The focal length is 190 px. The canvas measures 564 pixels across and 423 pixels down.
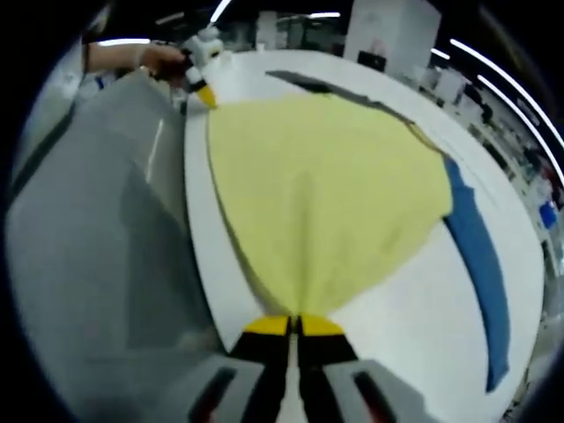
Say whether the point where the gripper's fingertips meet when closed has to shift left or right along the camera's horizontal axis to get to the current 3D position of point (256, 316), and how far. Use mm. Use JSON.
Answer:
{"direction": "left", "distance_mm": 37}

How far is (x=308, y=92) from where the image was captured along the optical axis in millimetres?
354

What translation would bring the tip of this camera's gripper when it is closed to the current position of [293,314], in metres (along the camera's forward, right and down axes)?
(-0.004, -0.009, 0.008)

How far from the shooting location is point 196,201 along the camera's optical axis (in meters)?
0.17

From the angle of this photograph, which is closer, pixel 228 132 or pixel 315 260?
pixel 315 260

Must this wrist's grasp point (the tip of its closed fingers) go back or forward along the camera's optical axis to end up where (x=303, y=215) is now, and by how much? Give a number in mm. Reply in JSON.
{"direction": "forward", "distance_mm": 43}

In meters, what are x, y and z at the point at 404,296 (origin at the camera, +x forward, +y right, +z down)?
(0.133, 0.101, 0.062)

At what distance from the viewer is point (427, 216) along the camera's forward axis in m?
0.18

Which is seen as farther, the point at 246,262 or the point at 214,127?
the point at 214,127

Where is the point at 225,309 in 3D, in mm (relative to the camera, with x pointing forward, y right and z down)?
(124, -49, 63)

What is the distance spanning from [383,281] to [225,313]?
13.3 cm

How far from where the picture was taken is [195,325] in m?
0.12

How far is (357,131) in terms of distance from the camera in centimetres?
25.6

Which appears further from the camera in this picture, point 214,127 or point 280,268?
point 214,127

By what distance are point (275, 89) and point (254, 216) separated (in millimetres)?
373

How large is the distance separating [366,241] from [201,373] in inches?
6.23

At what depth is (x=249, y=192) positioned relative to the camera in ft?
0.60

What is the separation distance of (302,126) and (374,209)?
0.17 meters

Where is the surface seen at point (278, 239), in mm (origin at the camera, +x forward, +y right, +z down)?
(157, -10, 11)

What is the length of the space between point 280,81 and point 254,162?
15.13 inches

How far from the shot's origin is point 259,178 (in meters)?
0.19

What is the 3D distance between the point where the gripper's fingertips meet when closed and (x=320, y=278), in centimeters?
2.3

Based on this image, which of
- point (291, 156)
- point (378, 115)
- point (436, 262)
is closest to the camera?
point (436, 262)

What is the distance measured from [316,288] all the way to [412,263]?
101 millimetres

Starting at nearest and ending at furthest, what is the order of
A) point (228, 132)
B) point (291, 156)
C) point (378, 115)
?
point (291, 156) < point (228, 132) < point (378, 115)

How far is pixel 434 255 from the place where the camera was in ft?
0.51

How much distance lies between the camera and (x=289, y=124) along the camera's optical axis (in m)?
0.26
